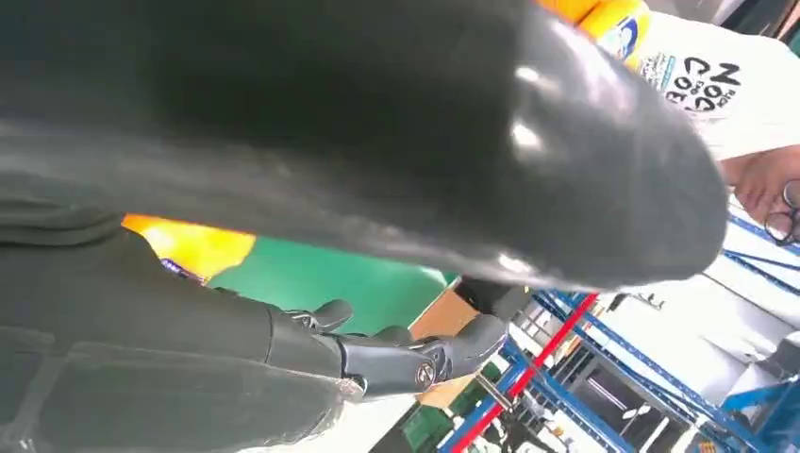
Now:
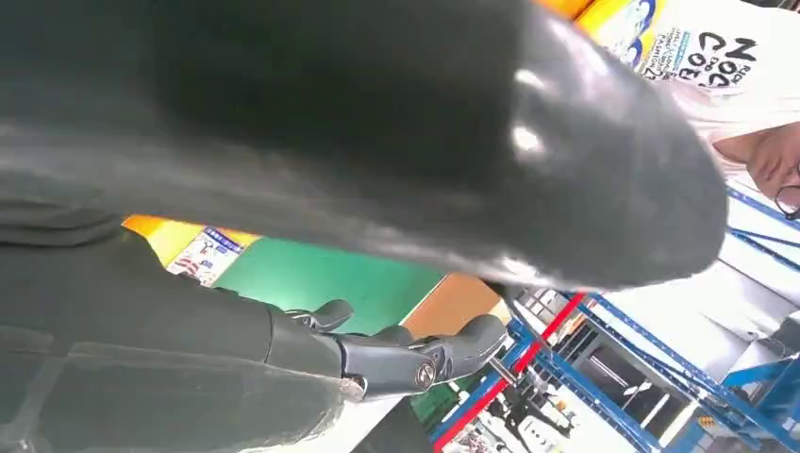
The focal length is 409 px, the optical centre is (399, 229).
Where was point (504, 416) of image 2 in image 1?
[500, 442]
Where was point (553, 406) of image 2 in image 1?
[550, 432]
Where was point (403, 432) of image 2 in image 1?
out of view
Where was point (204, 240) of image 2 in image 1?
hidden
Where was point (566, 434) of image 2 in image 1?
out of view
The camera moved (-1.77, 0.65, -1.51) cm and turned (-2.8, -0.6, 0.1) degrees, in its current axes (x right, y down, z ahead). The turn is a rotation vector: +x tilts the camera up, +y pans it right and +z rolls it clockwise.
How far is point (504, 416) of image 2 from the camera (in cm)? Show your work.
Same point in image 1: (500, 442)
Lens distortion: small
Without the rotation = (500, 442) rotated by (2.8, 0.6, -0.1) degrees = (502, 418)
Shift in x = 502 - 504 = -2 px, too small to triangulate
Estimated depth ≈ 331.7 cm
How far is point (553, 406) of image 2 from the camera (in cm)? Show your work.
Same point in image 1: (550, 432)
Lens distortion: small
Without the rotation = (550, 432) rotated by (2.8, 0.6, -0.1) degrees = (552, 408)
Shift in y = 408 - 406 = 2 px, too small to triangulate
Estimated depth ≈ 323.0 cm
